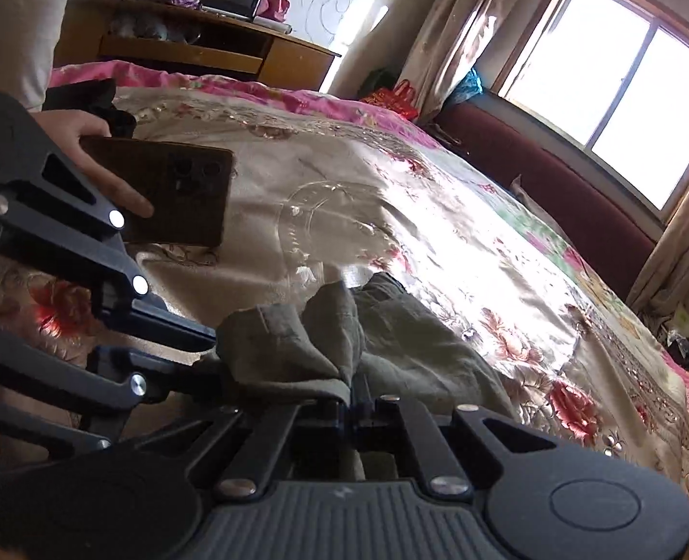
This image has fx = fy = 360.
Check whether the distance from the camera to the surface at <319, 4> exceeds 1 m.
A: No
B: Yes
B
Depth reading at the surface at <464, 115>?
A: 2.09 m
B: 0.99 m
A
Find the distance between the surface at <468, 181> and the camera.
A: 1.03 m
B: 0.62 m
A
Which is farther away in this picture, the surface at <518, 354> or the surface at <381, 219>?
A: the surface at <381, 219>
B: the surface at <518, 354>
A
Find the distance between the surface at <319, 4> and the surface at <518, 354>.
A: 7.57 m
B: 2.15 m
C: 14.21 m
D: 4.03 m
B
